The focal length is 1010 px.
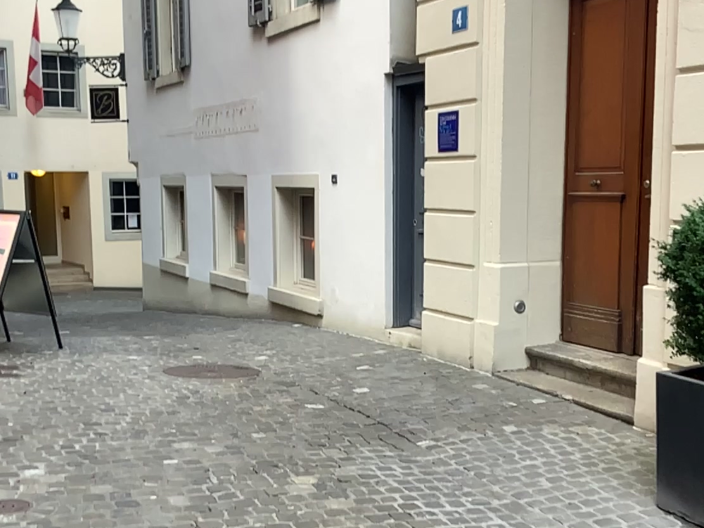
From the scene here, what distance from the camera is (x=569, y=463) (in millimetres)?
4847

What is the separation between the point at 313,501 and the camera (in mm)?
4123

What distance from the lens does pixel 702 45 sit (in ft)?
16.2

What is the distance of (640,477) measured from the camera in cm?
467

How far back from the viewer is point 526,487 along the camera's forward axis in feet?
14.6
